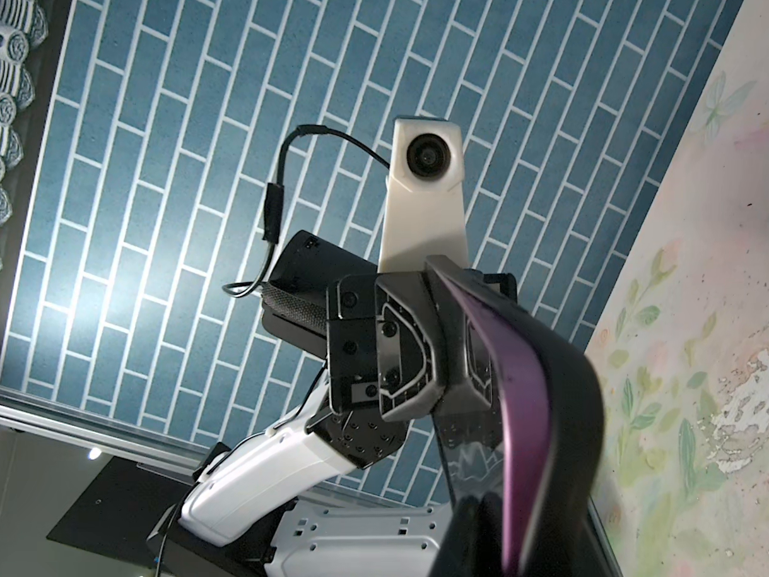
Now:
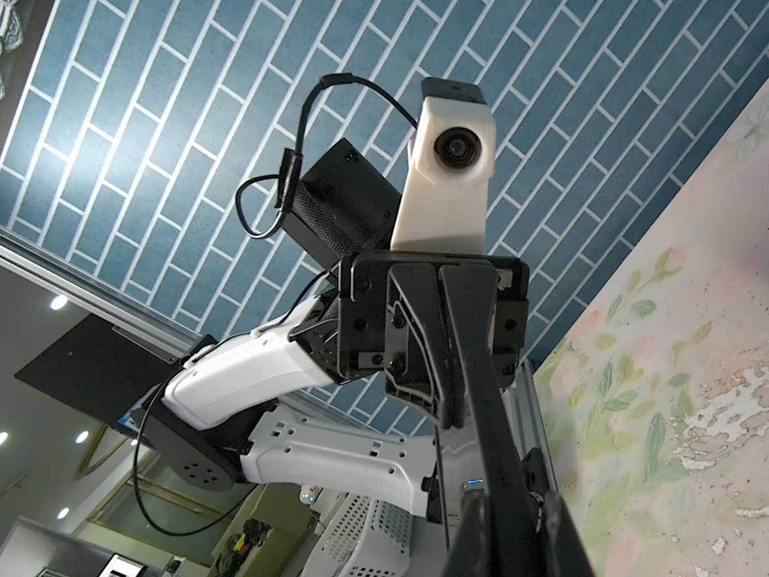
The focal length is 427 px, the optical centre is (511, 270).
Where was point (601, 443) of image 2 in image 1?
[635, 466]
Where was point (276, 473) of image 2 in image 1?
[305, 575]
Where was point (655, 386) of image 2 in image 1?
[675, 393]
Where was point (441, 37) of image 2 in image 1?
[396, 107]
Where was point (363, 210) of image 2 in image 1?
moved
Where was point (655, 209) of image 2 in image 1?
[638, 214]
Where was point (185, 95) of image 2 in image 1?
[168, 222]
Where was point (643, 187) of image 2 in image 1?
[622, 196]
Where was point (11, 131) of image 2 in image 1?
[12, 298]
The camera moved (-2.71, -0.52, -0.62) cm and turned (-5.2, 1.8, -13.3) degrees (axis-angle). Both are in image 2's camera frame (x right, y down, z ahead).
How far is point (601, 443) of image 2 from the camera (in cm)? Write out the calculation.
In image 1: (635, 466)
Lens distortion: small, but non-square pixels can throw off triangulation
Depth by eye ≈ 49.5 cm
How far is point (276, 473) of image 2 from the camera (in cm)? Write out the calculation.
In image 1: (305, 575)
Lens distortion: small, but non-square pixels can throw off triangulation
Depth by eye ≈ 40.8 cm
